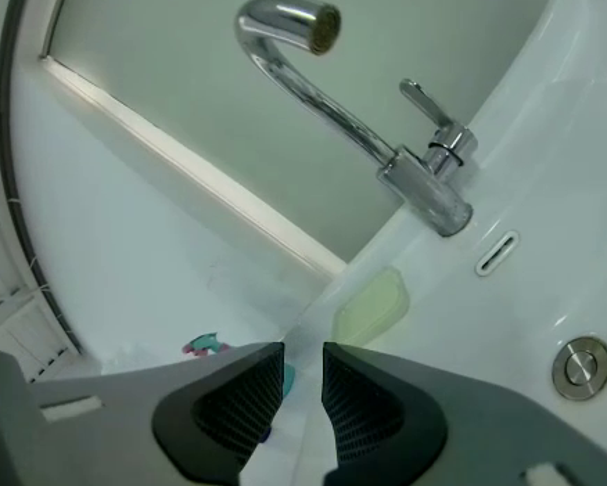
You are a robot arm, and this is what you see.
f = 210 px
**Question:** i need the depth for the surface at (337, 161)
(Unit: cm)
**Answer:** ~41.5 cm

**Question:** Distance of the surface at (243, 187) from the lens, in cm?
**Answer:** ~49.0 cm

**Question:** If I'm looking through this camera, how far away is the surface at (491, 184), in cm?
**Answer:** ~17.7 cm

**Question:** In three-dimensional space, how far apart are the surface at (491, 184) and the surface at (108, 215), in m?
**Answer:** ~0.776 m

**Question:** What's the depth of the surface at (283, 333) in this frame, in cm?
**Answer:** ~39.7 cm

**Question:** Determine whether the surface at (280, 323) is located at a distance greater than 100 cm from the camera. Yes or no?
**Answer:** No

